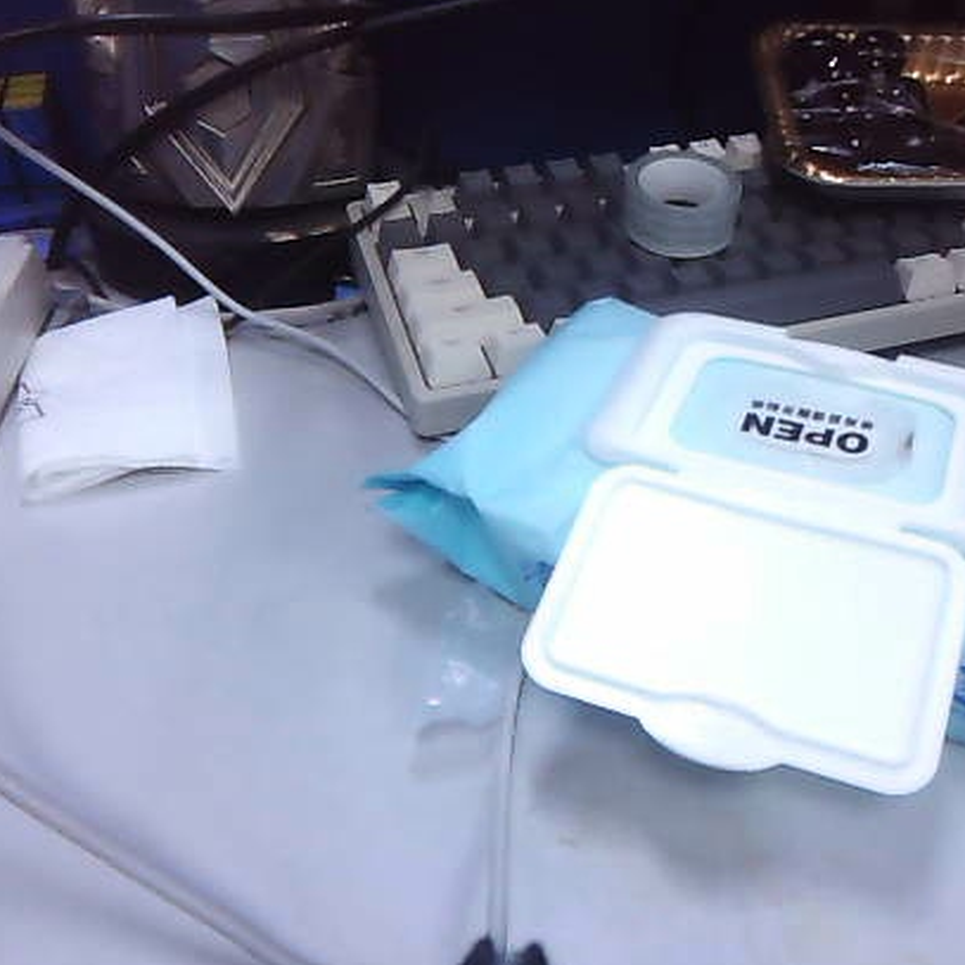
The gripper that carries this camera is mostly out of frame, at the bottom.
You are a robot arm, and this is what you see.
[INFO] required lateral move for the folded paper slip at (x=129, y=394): Left
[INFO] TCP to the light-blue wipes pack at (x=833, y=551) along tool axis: 14.3 centimetres
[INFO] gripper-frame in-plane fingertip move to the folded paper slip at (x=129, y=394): 15.0 centimetres to the left and 5.2 centimetres down
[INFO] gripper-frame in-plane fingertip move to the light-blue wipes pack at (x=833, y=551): 5.7 centimetres to the right and 4.1 centimetres down
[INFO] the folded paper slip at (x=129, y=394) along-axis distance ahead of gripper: 26.1 centimetres
